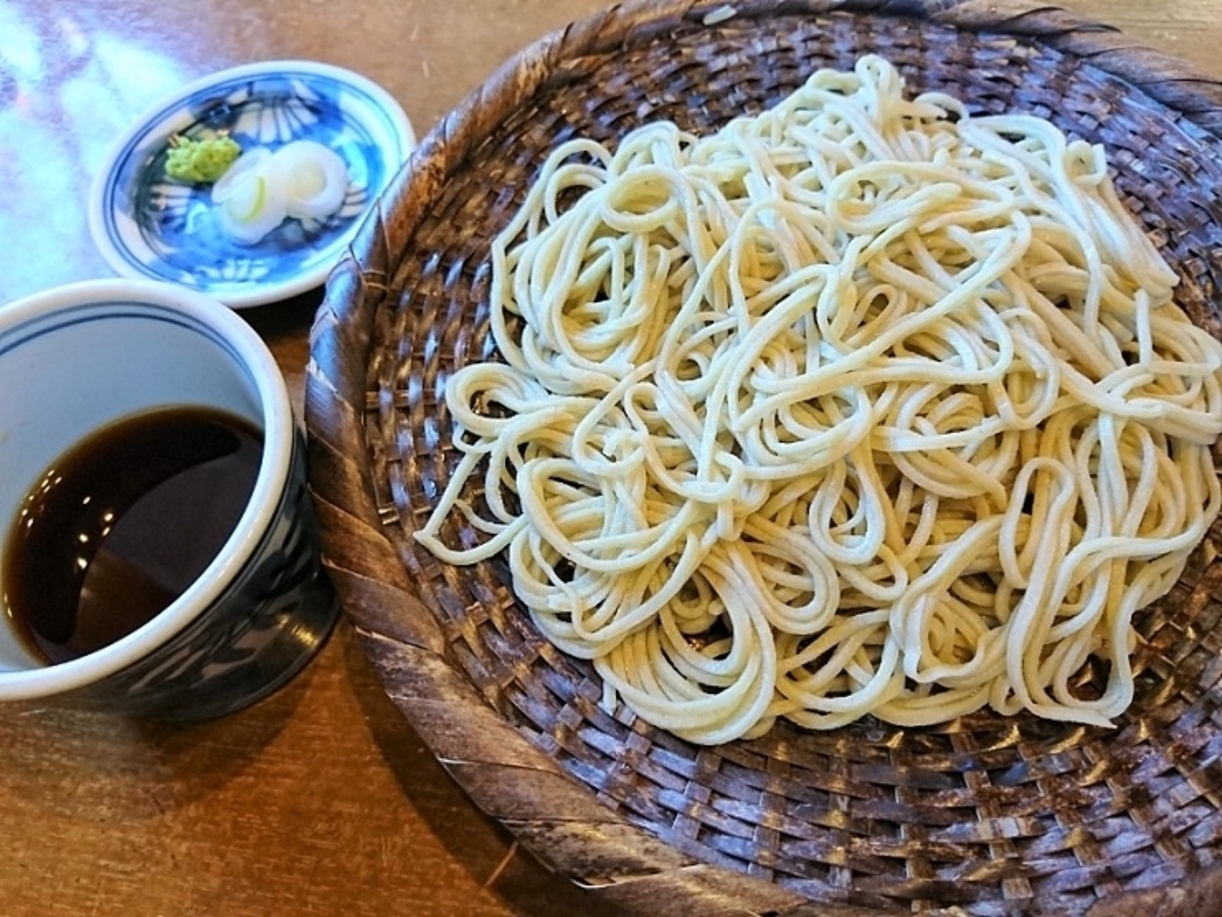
(1) depth of the blue and white plate at column 251, row 118
Solution: ~451 mm
(2) Distance of the white scallion slice at column 311, row 179 from the lens?
Solution: ~429 mm
(3) What depth would a depth sensor at the camera report for the green wasabi paste at column 200, row 159?
Solution: ~436 mm
(4) Which is nearer in depth, the surface at column 33, row 85 or the surface at column 544, row 91?
Solution: The surface at column 544, row 91
